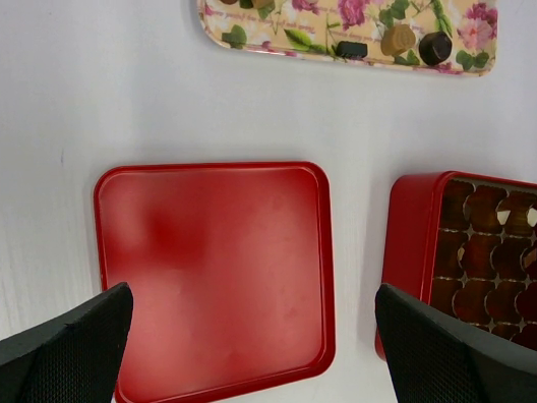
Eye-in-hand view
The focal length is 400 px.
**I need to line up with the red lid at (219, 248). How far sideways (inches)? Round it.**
That's 1 inch left.

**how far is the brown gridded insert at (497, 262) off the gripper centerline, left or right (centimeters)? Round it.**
22 centimeters right, approximately.

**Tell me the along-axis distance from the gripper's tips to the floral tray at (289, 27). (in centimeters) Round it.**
Still 26 centimeters.

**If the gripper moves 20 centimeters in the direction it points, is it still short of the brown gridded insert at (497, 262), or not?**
no

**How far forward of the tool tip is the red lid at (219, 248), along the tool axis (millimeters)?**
119 millimeters ahead.

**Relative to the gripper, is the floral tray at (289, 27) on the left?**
no

